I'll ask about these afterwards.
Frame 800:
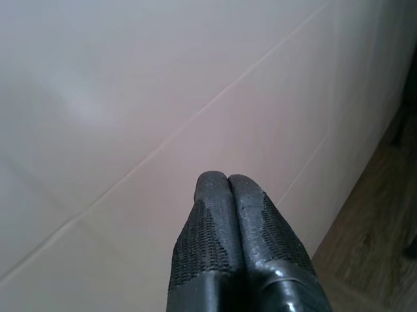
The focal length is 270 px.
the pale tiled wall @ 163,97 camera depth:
18.5 cm
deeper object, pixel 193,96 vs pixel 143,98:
pixel 193,96
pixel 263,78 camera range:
27.1 cm
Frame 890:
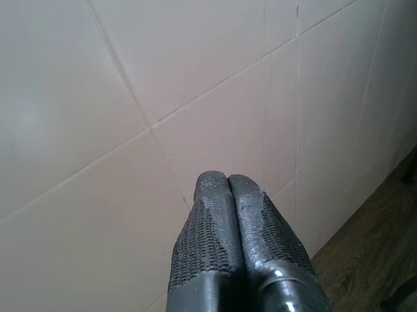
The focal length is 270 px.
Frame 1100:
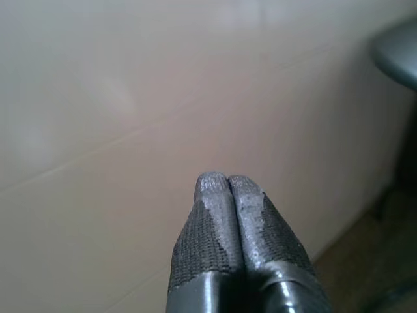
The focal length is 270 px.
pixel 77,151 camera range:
26.4 cm
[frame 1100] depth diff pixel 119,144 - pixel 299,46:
-10.9 cm
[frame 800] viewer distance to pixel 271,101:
29.9 cm
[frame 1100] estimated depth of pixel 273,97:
41.7 cm
